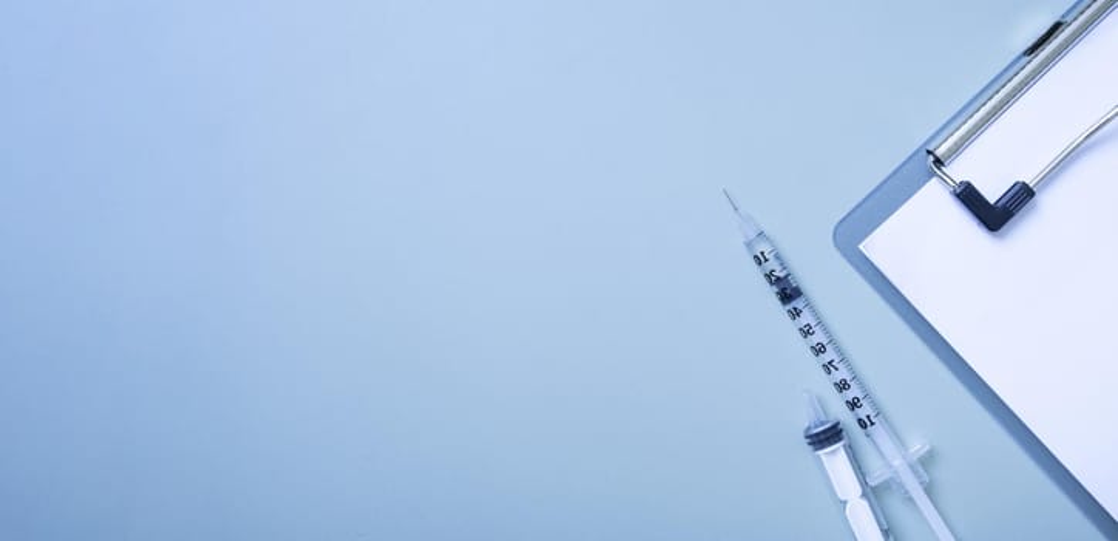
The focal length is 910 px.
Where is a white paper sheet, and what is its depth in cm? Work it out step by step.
Pixel: (1032, 263)
Endpoints: (1027, 96), (1111, 513)
Size in the image = √((1111 - 1027)² + (513 - 96)²) = 425 px
Physical size ≈ 11.8 cm
Distance from the camera = focal length · physical size / size in the image = 910 · 11.8 / 425 = 25.3 cm
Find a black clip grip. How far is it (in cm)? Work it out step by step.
Pixel: (993, 209)
Endpoints: (951, 192), (1027, 203)
Size in the image = √((1027 - 951)² + (203 - 192)²) = 77 px
Physical size ≈ 2.1 cm
Distance from the camera = focal length · physical size / size in the image = 910 · 2.1 / 77 = 24.8 cm
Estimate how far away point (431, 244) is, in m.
0.293
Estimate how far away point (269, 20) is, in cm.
29.1
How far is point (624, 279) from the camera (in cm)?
28.4
